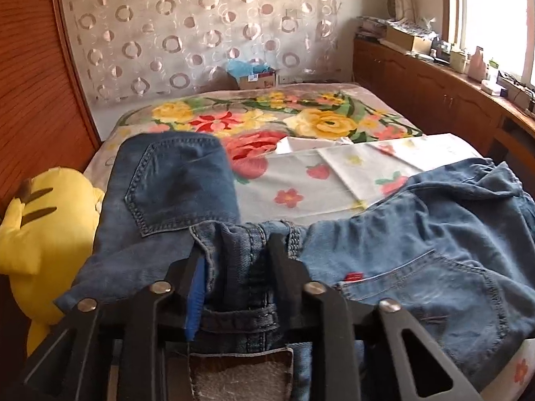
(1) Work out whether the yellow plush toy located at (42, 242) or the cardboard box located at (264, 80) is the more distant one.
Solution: the cardboard box
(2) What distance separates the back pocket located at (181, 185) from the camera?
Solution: The back pocket located at (181, 185) sits about 25.5 cm away.
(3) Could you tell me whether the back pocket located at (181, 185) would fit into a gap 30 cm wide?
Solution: Yes.
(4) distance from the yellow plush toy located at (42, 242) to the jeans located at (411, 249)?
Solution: Close to 51.8 cm.
